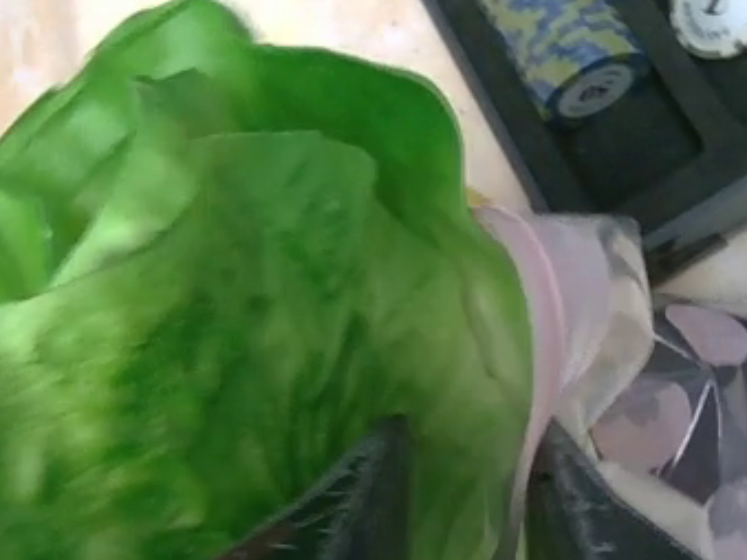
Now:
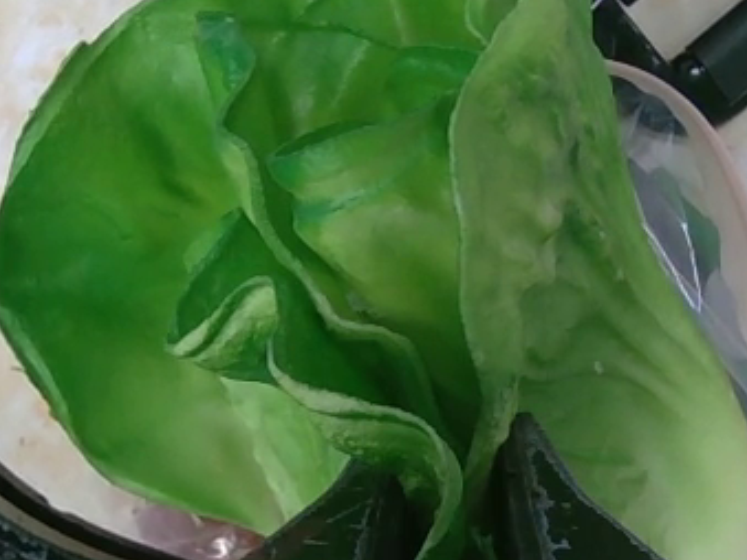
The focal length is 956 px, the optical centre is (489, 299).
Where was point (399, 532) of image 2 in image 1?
on the gripper
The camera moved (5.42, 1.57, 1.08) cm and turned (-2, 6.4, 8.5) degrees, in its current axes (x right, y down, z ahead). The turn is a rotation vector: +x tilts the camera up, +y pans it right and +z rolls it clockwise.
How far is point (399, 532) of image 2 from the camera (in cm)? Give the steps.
Same point in image 1: it moves with the camera, so can't triangulate
Depth ≈ 10.6 cm
